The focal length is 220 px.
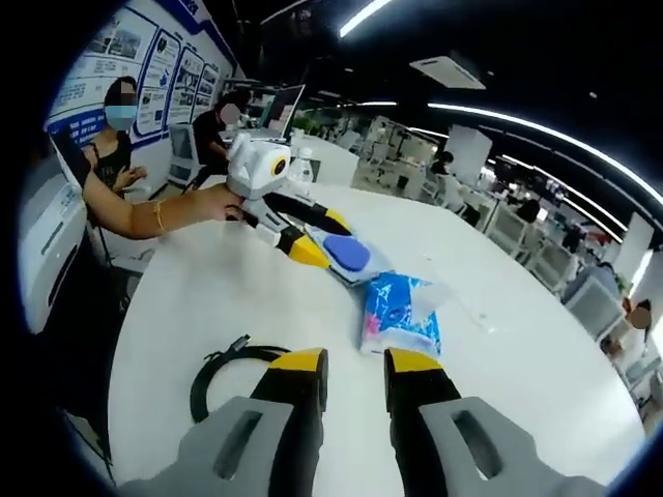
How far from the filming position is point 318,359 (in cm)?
9.1

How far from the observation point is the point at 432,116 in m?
4.649

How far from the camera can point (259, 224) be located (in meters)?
0.240

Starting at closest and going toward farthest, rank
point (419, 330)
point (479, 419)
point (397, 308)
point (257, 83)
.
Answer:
point (479, 419), point (419, 330), point (397, 308), point (257, 83)

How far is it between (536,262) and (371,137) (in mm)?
4654

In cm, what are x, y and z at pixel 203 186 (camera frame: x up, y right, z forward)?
(20.6, -47.0, 55.2)

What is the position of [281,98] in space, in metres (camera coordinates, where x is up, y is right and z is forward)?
(0.725, -0.340, 0.813)

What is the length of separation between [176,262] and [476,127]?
6.210 metres

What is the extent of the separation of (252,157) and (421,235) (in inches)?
21.91

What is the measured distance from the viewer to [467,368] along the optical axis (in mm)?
266

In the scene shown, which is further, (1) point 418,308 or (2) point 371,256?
(2) point 371,256

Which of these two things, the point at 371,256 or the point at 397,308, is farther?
the point at 371,256

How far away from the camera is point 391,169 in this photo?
15.610 feet

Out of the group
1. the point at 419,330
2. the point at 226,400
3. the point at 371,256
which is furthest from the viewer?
the point at 371,256

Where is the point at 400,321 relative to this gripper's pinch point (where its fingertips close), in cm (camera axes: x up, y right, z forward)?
(-2.7, 4.5, 12.1)

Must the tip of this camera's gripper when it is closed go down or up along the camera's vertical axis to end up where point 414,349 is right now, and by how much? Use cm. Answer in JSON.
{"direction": "down", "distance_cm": 6.5}

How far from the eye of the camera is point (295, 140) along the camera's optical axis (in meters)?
2.308

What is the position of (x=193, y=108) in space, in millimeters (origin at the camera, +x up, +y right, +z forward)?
(2220, -2463, 2143)

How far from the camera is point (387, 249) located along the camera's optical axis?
524 mm

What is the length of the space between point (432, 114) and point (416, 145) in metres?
1.016

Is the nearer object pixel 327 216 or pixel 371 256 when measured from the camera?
pixel 327 216

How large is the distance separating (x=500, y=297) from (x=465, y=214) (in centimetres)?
306.9

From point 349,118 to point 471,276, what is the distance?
5.714 m

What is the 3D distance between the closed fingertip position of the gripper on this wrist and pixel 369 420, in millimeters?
132

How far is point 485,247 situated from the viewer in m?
0.794

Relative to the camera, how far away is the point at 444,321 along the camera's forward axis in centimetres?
35.0

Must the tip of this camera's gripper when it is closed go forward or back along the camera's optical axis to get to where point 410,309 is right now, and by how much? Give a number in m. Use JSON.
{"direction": "forward", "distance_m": 0.131}
